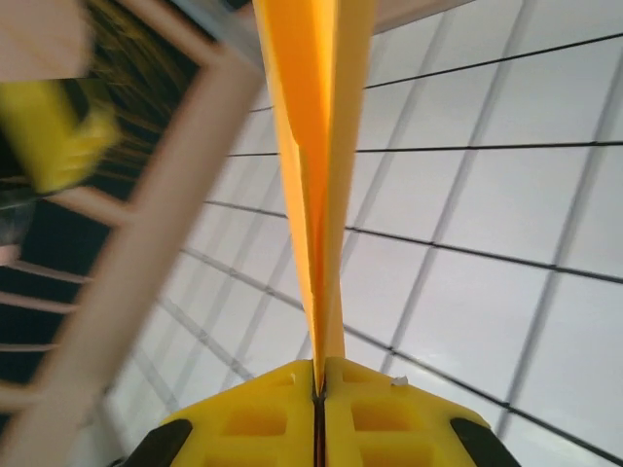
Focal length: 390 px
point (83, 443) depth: 68 cm.
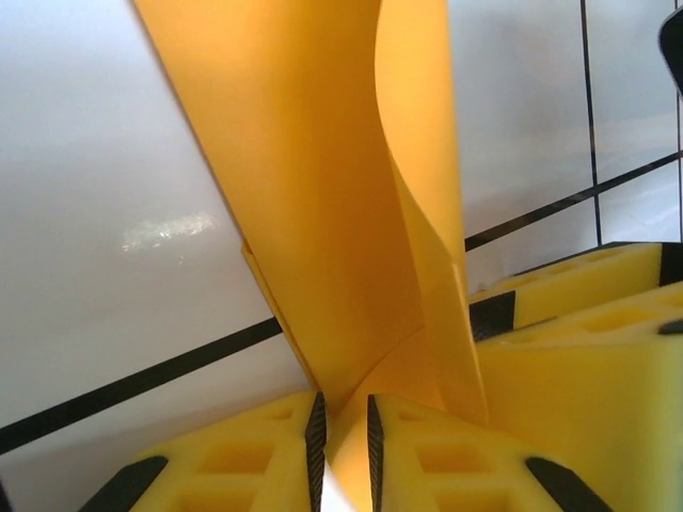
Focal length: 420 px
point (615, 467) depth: 6 cm.
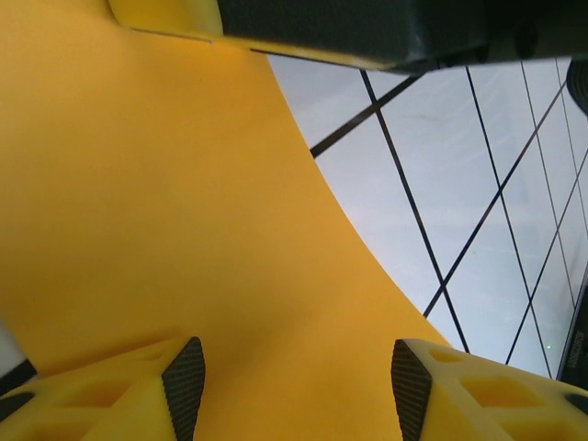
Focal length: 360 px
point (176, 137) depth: 10 cm.
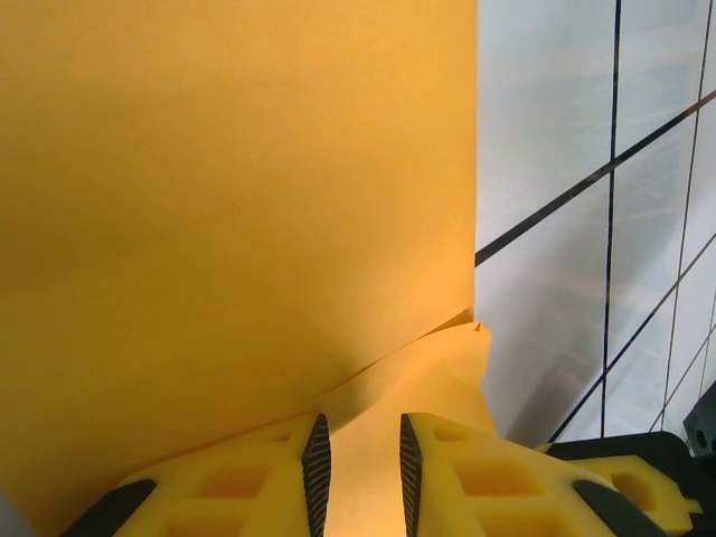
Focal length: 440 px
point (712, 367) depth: 39 cm.
